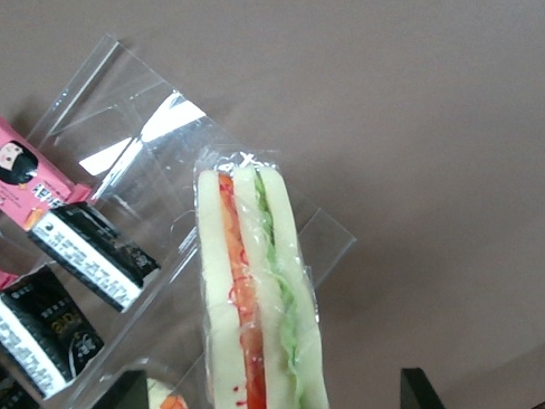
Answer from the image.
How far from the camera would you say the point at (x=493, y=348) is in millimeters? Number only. 427
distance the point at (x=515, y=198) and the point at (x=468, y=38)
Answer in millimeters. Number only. 162
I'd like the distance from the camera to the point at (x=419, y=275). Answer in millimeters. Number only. 420
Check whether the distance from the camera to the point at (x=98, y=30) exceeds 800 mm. no
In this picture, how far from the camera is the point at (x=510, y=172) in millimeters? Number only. 412
